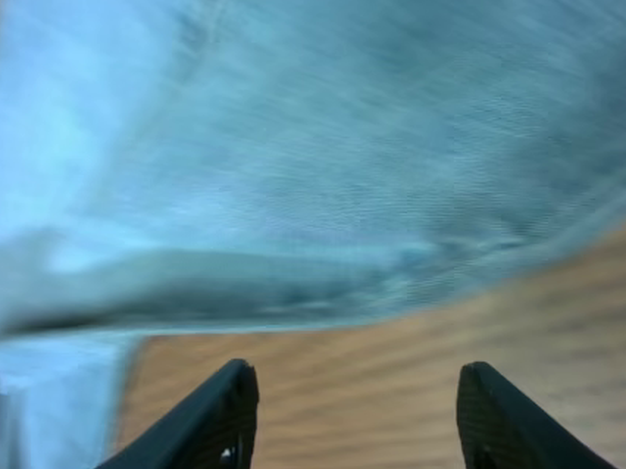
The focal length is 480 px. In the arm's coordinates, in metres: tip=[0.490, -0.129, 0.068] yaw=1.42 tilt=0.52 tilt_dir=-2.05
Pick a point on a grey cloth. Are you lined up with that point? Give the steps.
Grey cloth: pixel (299, 137)
Spot straight below the gripper: (460, 267)
Error right in the picture ~ -0.064 m
Error up in the picture ~ 0.039 m
Picture right, in the arm's axes = (cos(yaw), sin(yaw)) = (cos(1.42), sin(1.42)) = (0.150, 0.989)
Picture up, in the arm's axes = (-sin(yaw), cos(yaw)) = (-0.989, 0.150)
Move = error right * picture right + error up * picture up = -0.064 * (0.150, 0.989) + 0.039 * (-0.989, 0.150) = (-0.048, -0.057) m
Goal = tip + move = (0.490, -0.129) + (-0.048, -0.057) = (0.442, -0.186) m
Length of the move = sqrt((-0.048)**2 + (-0.057)**2) = 0.075 m
Lined up (within 0.02 m)? 0.075 >= 0.02, so no
